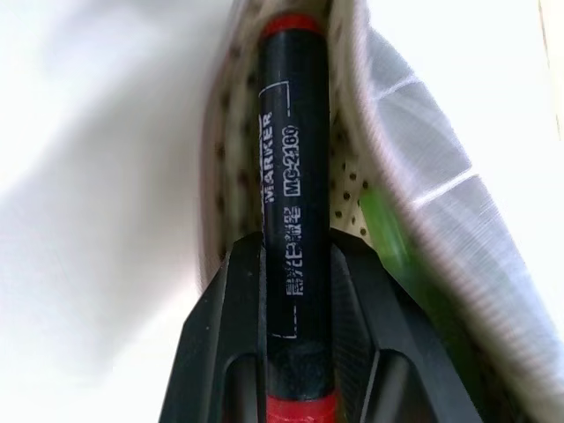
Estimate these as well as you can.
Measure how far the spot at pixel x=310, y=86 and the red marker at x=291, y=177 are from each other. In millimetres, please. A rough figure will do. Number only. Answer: 23
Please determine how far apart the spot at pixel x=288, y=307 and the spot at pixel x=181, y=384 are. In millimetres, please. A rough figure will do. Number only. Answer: 34
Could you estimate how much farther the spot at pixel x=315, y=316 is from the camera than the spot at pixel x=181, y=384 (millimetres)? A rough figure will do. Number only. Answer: 30
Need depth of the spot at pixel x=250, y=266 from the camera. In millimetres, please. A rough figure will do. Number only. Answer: 77
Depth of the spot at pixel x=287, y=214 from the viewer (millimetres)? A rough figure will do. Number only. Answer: 85
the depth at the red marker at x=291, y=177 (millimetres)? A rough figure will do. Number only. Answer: 85
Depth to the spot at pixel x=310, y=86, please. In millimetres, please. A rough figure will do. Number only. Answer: 86
